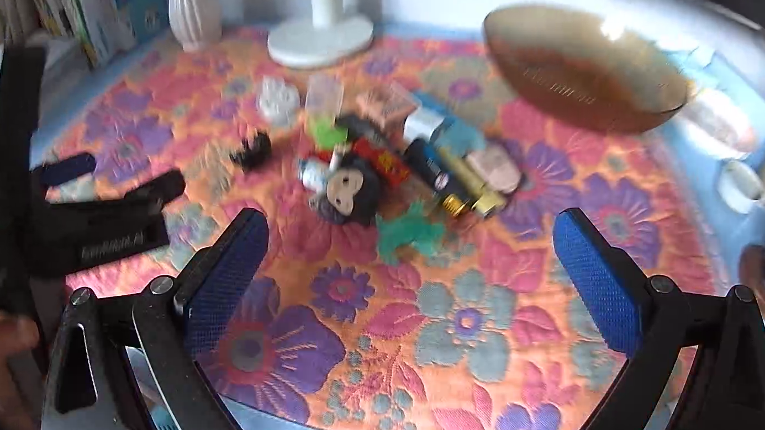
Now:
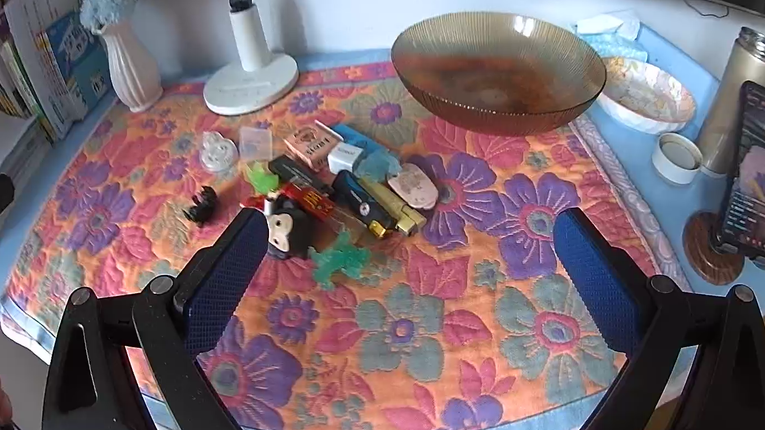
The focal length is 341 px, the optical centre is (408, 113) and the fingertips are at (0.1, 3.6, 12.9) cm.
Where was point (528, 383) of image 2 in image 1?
[591, 395]
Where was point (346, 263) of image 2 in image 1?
[417, 236]
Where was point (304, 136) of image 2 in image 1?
[378, 96]
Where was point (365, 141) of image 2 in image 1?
[446, 112]
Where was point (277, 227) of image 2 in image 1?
[343, 184]
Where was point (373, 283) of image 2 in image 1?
[441, 264]
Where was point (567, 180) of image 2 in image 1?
[643, 188]
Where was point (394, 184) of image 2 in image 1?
[475, 161]
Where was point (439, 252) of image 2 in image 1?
[515, 240]
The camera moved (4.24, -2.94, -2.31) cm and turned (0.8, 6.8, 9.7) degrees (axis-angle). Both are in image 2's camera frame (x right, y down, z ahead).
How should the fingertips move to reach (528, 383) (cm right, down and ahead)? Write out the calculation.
Match in image 1: (591, 395)
Lens distortion: too large to triangulate
Estimated depth: about 16.7 cm
Right of the camera: about 8.3 cm
Down from the camera: about 18.5 cm
Offset = (right, down, depth) - fingertips = (8.3, 18.5, 16.7) - (0.1, 3.6, 12.9) = (8.2, 14.9, 3.8) cm
Between the fingers? no
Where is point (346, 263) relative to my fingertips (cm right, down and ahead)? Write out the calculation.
Match in image 1: (417, 236)
Lens distortion: too large to triangulate
Estimated depth: about 24.5 cm
Right of the camera: about -4.8 cm
Down from the camera: about 11.7 cm
Offset = (right, down, depth) - fingertips = (-4.8, 11.7, 24.5) - (0.1, 3.6, 12.9) = (-4.9, 8.1, 11.6) cm
Between the fingers? no
